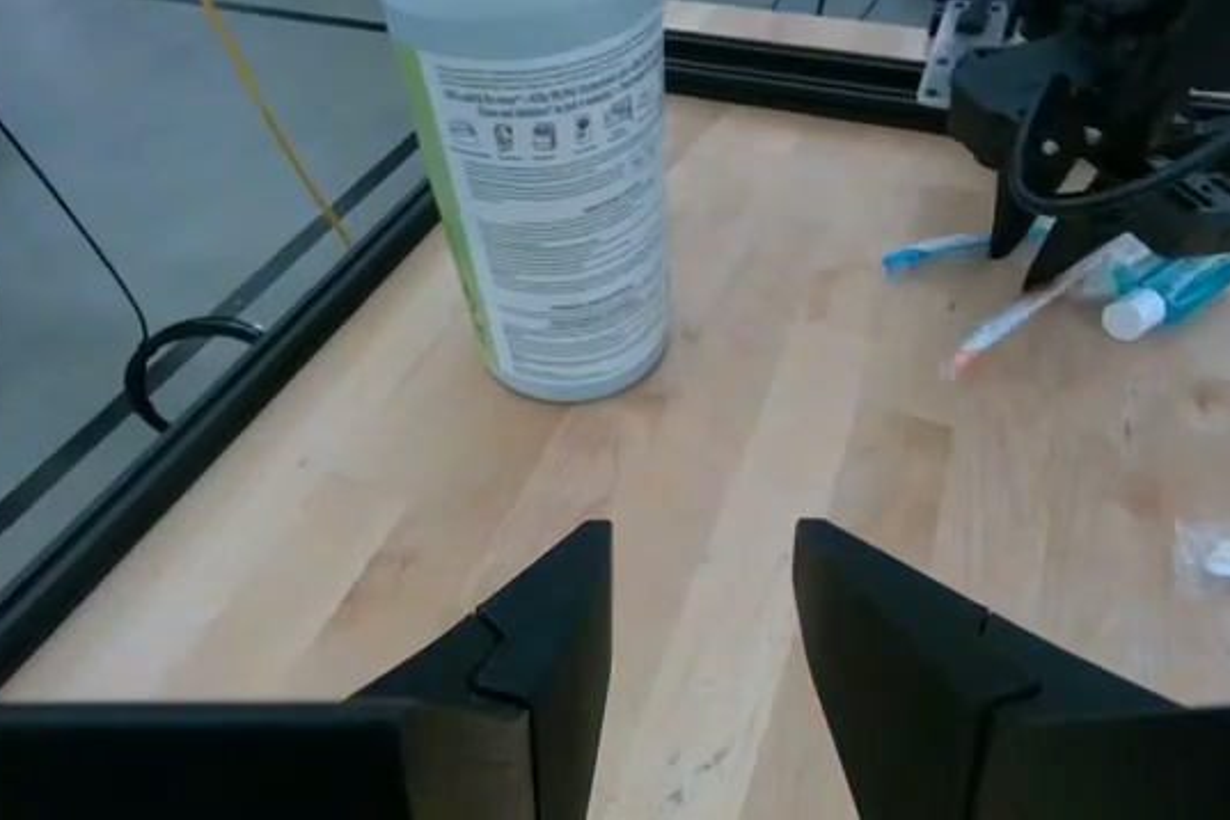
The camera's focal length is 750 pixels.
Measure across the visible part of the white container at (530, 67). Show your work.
True span ≈ 9.9 cm
Opposite edges: (435, 199), (662, 194)
Span in pixels = √((662 − 435)² + (199 − 194)²) = 227 px
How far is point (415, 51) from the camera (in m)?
0.265
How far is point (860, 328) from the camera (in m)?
0.420
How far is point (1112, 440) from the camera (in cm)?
36.0
